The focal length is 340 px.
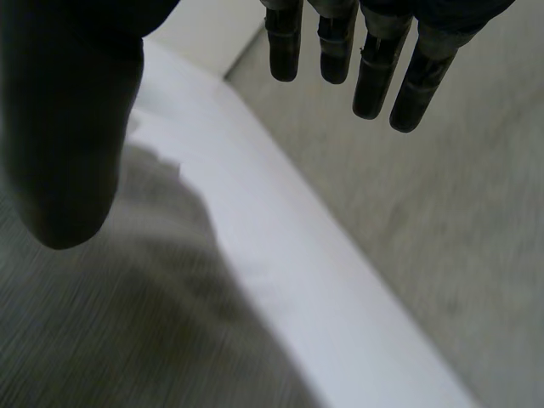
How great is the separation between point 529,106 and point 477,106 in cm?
7.4

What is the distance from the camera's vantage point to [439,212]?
1.969 ft

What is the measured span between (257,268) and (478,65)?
0.523 meters

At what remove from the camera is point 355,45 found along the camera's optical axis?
71.8 centimetres

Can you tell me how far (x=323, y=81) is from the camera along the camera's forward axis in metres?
0.761

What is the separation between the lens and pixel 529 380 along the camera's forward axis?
0.509m

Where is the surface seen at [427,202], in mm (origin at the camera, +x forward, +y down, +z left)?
(613, 3, -292)

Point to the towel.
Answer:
(111, 323)

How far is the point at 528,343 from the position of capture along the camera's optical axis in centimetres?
51.3

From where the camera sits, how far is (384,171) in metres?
0.665

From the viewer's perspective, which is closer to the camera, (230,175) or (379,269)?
(230,175)

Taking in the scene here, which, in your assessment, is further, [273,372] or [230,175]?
[230,175]

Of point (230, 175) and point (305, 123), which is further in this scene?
point (305, 123)

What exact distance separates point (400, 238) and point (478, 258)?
5.15 inches

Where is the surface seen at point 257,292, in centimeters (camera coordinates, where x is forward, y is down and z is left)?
(40.2, 11.0, 1.3)

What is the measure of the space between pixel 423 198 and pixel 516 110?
0.660 feet

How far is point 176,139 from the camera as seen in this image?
0.497 meters

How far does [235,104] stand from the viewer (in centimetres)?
82.3
